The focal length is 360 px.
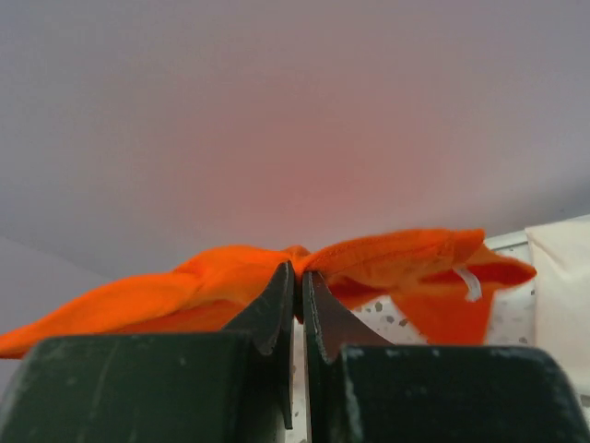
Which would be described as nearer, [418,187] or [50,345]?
[50,345]

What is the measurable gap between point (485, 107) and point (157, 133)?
1.247ft

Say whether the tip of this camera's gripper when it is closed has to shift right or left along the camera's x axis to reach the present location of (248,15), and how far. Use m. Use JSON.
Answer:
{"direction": "left", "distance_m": 0.046}

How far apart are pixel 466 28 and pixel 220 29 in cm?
21.8

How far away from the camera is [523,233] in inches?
21.71

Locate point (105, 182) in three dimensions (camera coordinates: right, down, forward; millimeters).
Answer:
(-298, -68, 546)

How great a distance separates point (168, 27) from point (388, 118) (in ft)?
0.79

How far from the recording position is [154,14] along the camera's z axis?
1.064 feet

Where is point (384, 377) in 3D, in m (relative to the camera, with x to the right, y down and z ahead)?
(0.007, 0.013, 0.031)

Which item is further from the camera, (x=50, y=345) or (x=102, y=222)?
(x=102, y=222)

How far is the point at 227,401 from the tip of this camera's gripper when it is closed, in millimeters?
118

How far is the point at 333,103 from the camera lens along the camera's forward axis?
0.39 m

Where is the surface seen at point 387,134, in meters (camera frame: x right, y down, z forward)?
(0.099, -0.108, 0.420)

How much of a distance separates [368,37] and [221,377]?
1.159 ft

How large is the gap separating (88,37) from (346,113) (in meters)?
0.27

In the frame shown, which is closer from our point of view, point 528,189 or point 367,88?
point 367,88

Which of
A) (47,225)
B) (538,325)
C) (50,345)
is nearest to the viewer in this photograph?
(50,345)

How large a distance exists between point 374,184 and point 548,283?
259mm

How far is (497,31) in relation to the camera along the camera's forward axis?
1.020ft

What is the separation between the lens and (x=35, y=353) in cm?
3.4

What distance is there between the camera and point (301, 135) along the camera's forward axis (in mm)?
432

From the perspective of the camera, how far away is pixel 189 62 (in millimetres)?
363

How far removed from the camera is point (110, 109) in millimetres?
424

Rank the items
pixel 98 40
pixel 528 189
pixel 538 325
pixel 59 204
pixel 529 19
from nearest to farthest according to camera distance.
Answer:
pixel 529 19, pixel 98 40, pixel 538 325, pixel 528 189, pixel 59 204

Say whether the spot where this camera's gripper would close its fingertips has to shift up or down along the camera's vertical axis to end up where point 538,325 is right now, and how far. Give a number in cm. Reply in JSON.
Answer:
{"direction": "down", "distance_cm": 10.4}

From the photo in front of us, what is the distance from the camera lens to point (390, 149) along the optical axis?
0.44 metres

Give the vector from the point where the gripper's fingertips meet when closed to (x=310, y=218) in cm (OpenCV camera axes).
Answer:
(1.4, -3.2, 43.4)
